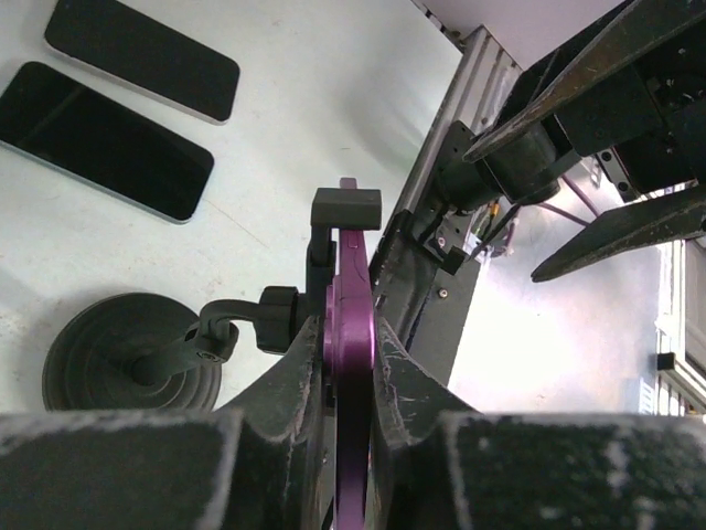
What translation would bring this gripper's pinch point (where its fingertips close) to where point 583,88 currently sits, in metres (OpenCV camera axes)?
(0.104, -0.097, 0.061)

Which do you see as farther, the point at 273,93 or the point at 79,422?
the point at 273,93

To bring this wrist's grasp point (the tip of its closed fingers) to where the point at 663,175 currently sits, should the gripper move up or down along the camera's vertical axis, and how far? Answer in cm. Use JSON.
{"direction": "up", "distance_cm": 6.7}

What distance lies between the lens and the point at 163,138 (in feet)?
1.249

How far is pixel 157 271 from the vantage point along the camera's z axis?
358 millimetres

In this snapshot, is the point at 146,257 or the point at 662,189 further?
the point at 146,257

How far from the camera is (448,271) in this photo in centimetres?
51.7

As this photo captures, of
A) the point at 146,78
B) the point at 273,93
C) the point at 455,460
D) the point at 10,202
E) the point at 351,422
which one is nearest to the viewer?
the point at 455,460

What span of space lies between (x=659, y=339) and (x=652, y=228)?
0.662m

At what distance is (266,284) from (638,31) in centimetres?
30.6

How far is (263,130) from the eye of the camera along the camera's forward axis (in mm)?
444

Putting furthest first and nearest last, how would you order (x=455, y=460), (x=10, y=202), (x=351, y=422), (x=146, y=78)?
(x=146, y=78)
(x=10, y=202)
(x=351, y=422)
(x=455, y=460)

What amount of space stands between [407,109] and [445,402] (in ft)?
1.749

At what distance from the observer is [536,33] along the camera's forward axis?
2.257 ft

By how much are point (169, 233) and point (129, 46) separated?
0.158 meters

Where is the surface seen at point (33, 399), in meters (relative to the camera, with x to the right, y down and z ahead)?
(-0.199, 0.084, 0.296)

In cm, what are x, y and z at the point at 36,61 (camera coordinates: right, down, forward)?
(-23.4, -15.1, 35.1)

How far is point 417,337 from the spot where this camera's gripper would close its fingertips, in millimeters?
335

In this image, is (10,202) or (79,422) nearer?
(79,422)

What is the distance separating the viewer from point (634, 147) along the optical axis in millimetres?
255

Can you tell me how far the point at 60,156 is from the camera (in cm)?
33.6

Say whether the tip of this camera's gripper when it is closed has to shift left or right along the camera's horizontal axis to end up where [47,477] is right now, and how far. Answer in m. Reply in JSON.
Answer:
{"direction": "left", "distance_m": 0.020}

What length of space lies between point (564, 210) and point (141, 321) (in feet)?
1.972

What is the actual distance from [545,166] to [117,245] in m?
0.369

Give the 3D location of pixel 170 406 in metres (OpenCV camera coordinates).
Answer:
(-0.128, 0.099, 0.332)

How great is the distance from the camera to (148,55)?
1.287ft

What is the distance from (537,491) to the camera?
0.030 m
